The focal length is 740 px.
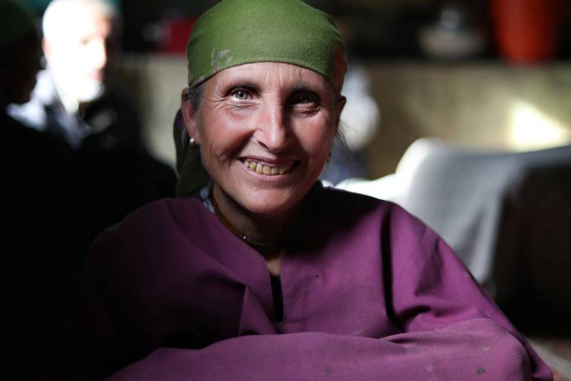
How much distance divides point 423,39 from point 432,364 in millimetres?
5228

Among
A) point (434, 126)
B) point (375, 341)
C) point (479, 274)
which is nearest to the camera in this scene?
point (375, 341)

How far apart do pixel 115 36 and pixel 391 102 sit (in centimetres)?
272

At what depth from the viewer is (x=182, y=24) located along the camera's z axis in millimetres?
5304

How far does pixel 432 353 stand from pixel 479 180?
222 cm

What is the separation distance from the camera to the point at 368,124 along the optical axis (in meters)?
5.18

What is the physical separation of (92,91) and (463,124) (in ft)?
11.3

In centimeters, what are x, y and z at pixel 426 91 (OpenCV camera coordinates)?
(112, -79, 584)

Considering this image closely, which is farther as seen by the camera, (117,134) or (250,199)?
(117,134)

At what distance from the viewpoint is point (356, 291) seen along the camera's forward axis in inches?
50.4

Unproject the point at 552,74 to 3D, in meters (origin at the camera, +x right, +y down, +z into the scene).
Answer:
(2.17, -0.94, 5.94)

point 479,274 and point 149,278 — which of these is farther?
point 479,274

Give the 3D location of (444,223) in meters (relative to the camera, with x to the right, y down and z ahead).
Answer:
(0.73, 0.15, 3.36)

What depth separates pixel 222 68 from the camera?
4.01 ft

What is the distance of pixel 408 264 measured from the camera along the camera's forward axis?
1305 mm

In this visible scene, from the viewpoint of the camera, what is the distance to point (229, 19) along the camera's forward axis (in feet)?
4.02

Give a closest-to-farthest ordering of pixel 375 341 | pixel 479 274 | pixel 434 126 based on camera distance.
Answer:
pixel 375 341
pixel 479 274
pixel 434 126

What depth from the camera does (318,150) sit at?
1.26 metres

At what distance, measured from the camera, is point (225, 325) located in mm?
1251

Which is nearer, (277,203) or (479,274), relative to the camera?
(277,203)

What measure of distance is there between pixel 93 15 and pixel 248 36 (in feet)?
8.17

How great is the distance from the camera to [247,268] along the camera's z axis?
1271 millimetres

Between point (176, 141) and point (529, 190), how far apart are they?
210 centimetres
